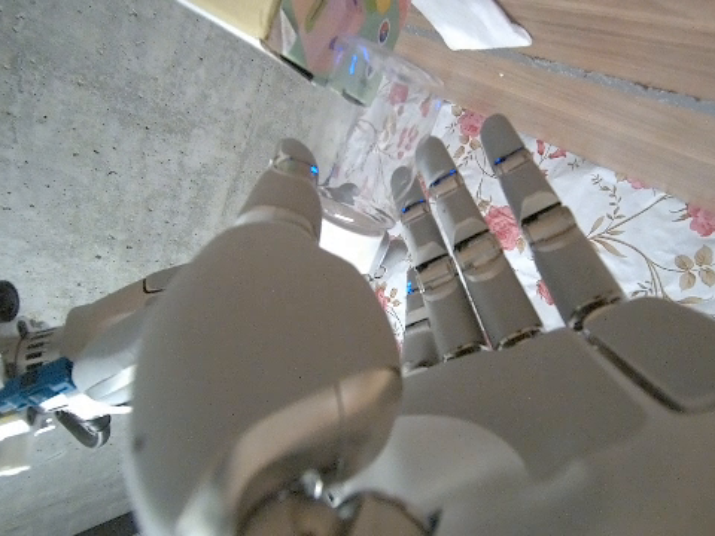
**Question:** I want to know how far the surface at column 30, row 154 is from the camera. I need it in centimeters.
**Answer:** 64.2 cm

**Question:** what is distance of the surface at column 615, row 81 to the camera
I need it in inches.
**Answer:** 8.3 in

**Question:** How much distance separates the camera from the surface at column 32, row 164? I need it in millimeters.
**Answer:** 650 mm

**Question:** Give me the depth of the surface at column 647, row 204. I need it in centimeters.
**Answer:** 39.2 cm

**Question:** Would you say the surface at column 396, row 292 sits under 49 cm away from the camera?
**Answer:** No

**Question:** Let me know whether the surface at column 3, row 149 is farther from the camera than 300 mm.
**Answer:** Yes

